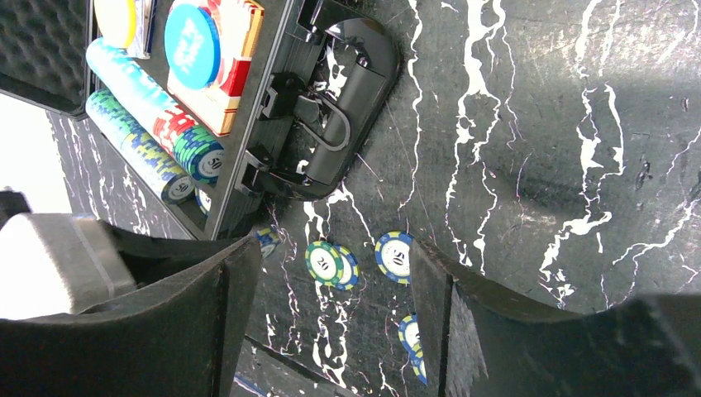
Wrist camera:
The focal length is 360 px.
Input: How far is the yellow button at <117, 22> laterally from where the fingertips are (mm)?
Output: Left: 161 mm.
Input: How far is the blue button at <193, 51> laterally from where the fingertips are (mm)?
Output: Left: 87 mm.
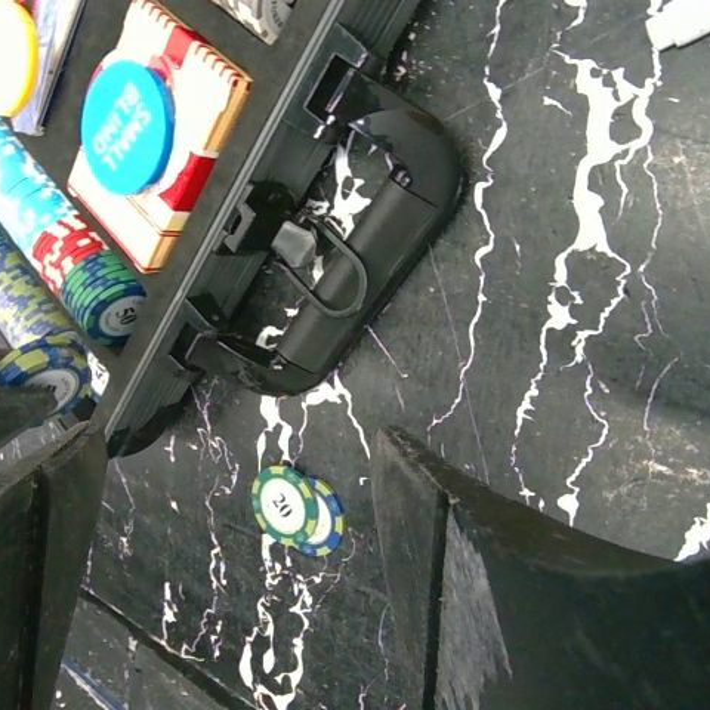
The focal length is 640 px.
Input: How far is the blue button at <129, 104> laterally from where the fingertips are (mm)?
Output: Left: 42 mm.
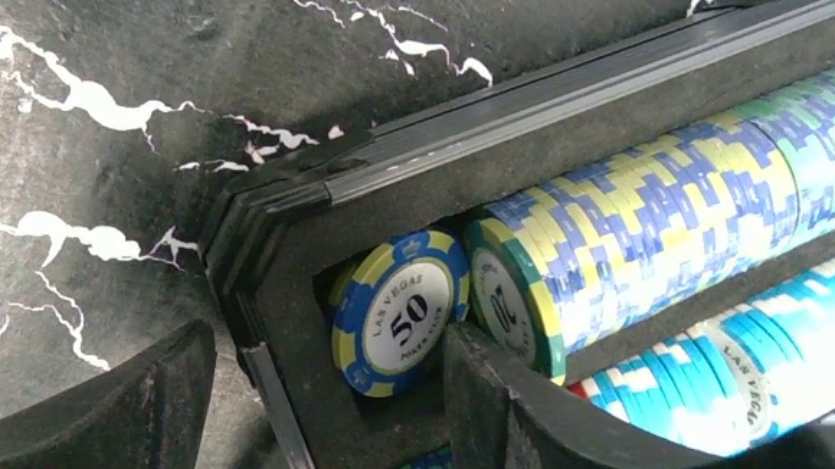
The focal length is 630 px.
Input: How far is the rectangular case at <353, 192> laterally from where the fingertips are (mm)?
Output: Right: 7 mm.
